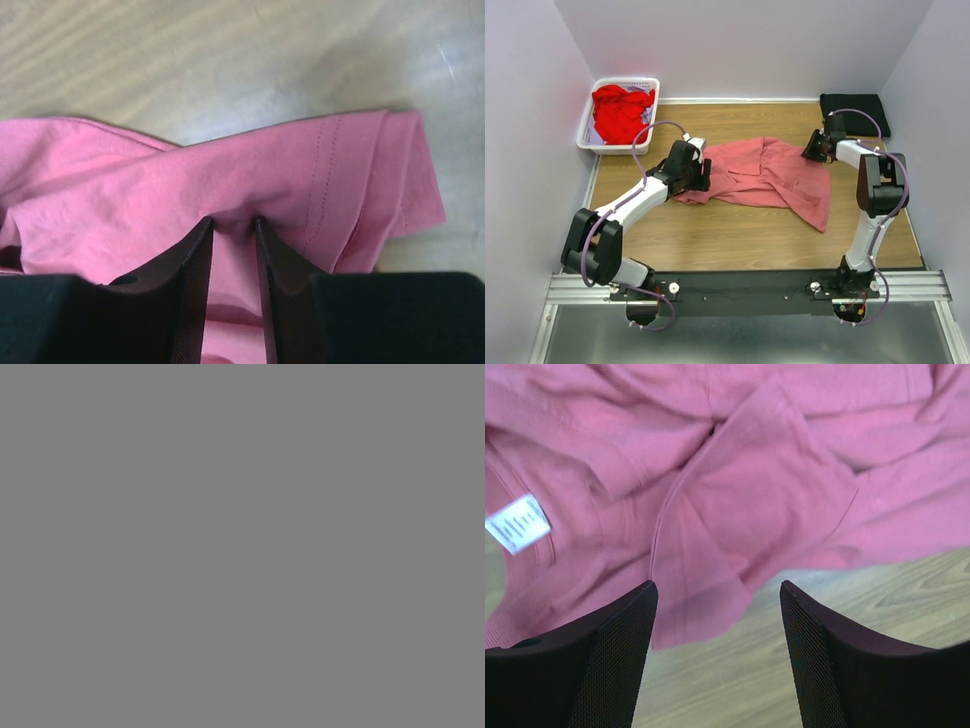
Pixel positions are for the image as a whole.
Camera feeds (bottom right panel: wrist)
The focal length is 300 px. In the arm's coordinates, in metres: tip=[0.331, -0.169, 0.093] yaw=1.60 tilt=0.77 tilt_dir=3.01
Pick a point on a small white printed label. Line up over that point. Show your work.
Small white printed label: at (516, 523)
Going straight down, the gripper lands at: (708, 570)
Offset right in the image ≈ -0.126 m
Offset up in the image ≈ 0.031 m
Image right, in the arm's axes = (cos(yaw), sin(yaw)) = (cos(1.60), sin(1.60)) = (-0.029, 1.000)
Image up, in the arm's axes = (-sin(yaw), cos(yaw)) = (-1.000, -0.029)
Move = offset right · image right + offset up · image up = -0.126 · (-0.029, 1.000) + 0.031 · (-1.000, -0.029) = (-0.027, -0.127) m
New position = tip + move = (0.331, -0.169) + (-0.027, -0.127) = (0.304, -0.296) m
Distance to move = √((-0.027)² + (-0.127)²) = 0.130 m
Lined up before the move (within 0.02 m)? 0.130 ≥ 0.02, so no
